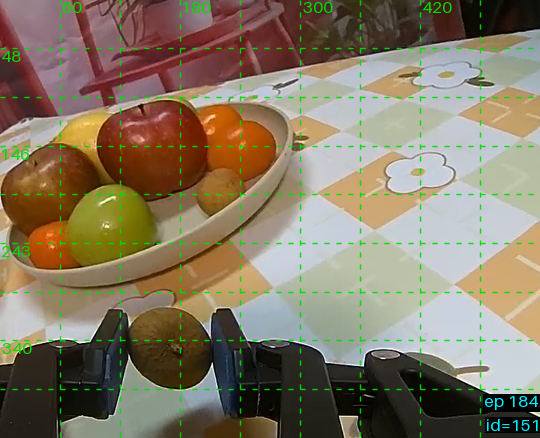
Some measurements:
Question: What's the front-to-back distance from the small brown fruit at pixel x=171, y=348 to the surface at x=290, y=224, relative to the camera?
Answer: 13.6 centimeters.

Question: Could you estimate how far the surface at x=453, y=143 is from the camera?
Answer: 28.0 centimeters.

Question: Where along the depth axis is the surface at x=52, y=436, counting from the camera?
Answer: 6.2 centimeters.

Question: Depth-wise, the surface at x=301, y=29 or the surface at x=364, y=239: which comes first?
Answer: The surface at x=364, y=239.

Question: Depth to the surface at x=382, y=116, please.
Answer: 33.9 centimeters.

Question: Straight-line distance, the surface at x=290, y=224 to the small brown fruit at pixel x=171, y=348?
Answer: 14.4 centimeters.

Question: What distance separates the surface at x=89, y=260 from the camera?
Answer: 24.6 centimeters.

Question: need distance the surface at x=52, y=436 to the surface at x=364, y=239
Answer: 18.9 centimeters.

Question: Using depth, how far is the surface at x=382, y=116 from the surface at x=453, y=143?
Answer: 7.1 centimeters.

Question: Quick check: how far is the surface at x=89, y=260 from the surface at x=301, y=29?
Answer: 94.3 centimeters.

